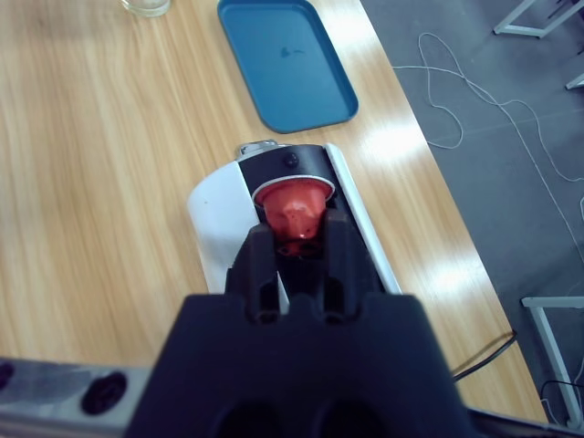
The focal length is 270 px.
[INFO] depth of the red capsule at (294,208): 118 mm
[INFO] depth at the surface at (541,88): 2110 mm
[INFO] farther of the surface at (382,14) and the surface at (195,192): The surface at (382,14)
